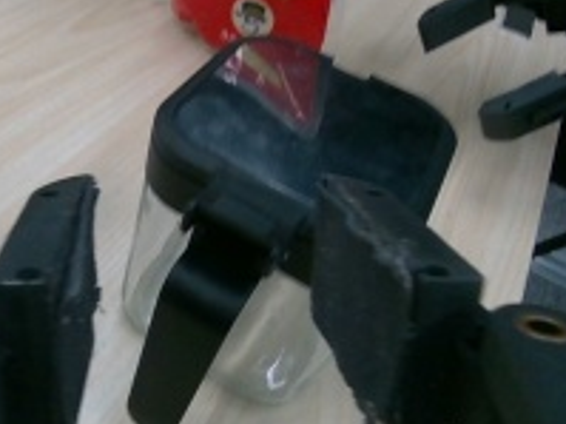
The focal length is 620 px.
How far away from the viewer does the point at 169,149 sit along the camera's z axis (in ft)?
0.501

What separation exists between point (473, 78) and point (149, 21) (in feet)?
0.667

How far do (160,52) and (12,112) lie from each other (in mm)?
97

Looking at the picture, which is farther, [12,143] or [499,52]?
[499,52]

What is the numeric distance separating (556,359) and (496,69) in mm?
387

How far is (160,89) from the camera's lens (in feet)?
1.019

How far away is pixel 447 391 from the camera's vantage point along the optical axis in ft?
0.266

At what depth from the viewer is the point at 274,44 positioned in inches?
7.52

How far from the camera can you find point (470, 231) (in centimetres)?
30.3

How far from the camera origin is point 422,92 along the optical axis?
37.8 centimetres

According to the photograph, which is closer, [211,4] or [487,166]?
[211,4]

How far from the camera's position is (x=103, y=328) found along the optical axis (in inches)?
8.28

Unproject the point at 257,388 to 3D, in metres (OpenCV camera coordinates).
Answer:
(-0.009, 0.057, 0.204)

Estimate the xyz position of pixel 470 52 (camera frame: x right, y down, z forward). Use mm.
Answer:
(120, -106, 432)

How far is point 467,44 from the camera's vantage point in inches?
17.33

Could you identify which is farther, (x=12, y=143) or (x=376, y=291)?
(x=12, y=143)

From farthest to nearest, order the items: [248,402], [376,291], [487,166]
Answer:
[487,166] > [248,402] > [376,291]

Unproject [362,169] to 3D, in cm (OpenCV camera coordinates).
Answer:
(1.9, -1.1, 16.2)

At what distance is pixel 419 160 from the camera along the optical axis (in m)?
0.171

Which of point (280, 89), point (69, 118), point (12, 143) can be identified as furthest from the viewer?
point (69, 118)

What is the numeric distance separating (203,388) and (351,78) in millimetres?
111

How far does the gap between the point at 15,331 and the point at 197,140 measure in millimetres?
92

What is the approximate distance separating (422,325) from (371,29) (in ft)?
1.207
